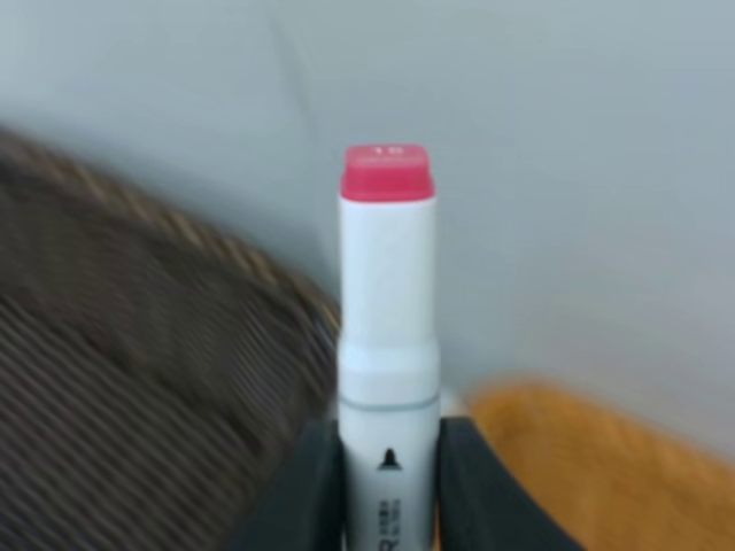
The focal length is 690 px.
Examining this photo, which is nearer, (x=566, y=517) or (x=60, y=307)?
(x=566, y=517)

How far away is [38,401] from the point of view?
399mm

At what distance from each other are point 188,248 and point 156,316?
0.222 ft

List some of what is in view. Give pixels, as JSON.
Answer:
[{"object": "white marker", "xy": [388, 310]}]

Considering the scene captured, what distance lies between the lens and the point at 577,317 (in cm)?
29.5

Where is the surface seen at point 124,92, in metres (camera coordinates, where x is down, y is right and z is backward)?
(-0.099, -0.127, -0.367)

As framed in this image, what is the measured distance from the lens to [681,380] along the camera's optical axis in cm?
28.8

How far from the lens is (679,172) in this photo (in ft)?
0.809

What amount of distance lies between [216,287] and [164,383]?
0.089 m

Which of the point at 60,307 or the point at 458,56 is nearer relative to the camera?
the point at 458,56

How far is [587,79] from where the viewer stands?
0.246 metres

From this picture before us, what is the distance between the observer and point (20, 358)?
414mm

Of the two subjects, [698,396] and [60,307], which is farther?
[60,307]

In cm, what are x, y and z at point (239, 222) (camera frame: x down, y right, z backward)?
(-3.3, -7.2, -38.8)

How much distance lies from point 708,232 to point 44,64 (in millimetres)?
344

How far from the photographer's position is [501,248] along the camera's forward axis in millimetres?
297

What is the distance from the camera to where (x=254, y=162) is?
0.352 metres

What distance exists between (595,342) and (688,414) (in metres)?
0.050
